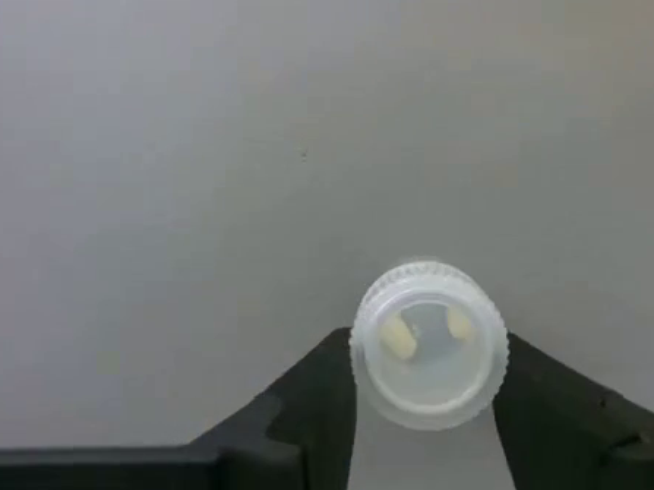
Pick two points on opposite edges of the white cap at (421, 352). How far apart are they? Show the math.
True size ≈ 3.1 cm
Opposite edges: (371, 403), (483, 291)
Apparent size = √((483 − 371)² + (403 − 291)²) = 158 px
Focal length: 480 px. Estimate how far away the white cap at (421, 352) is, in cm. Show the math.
Distance from the camera = focal length × true size ÷ apparent size = 480 × 3.1 ÷ 158 = 9.4 cm
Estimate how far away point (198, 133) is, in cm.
19.0
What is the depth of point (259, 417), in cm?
6.6
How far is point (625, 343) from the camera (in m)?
0.169
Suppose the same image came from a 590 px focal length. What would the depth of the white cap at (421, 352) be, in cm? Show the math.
Distance from the camera = focal length × true size ÷ apparent size = 590 × 3.1 ÷ 158 = 11.6 cm
